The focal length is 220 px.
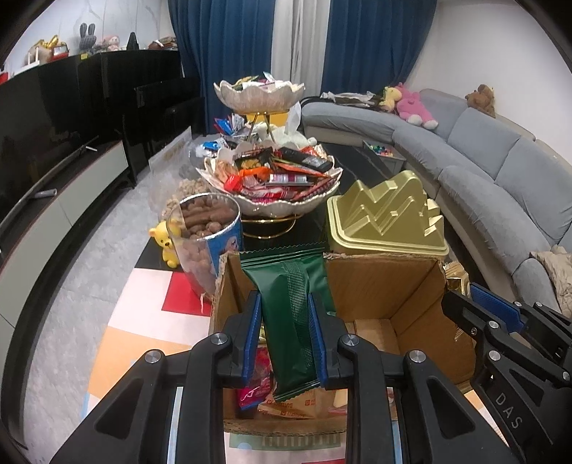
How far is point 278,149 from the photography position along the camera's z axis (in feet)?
1.697

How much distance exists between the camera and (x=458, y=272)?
0.122 meters

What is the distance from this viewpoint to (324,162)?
0.429 m

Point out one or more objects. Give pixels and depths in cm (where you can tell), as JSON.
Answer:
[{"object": "open cardboard box", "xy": [381, 281], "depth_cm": 23.0}, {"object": "black TV cabinet", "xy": [142, 65]}, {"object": "grey sofa", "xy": [497, 169]}, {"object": "dark green snack packet", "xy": [291, 303], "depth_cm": 12.1}, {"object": "gold mountain-shaped tin", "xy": [387, 220], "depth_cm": 28.8}]

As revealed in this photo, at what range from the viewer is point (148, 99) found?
113.4 centimetres

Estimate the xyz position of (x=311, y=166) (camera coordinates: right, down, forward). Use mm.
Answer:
(50, -130, 429)

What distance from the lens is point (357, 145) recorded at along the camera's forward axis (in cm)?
169.3

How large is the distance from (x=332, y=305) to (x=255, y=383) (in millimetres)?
140

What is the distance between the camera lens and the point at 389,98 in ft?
6.234

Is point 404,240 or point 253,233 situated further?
point 253,233

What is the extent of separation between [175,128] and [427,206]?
74.05 inches

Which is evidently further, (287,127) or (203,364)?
(287,127)

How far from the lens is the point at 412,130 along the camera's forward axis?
57.65 inches

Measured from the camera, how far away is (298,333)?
11.6cm

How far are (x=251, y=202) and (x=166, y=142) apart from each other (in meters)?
2.159

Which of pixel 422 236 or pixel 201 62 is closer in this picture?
pixel 422 236

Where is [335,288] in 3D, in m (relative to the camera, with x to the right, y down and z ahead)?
(0.055, 0.062, 0.234)

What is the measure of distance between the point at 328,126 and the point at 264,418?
5.963 feet
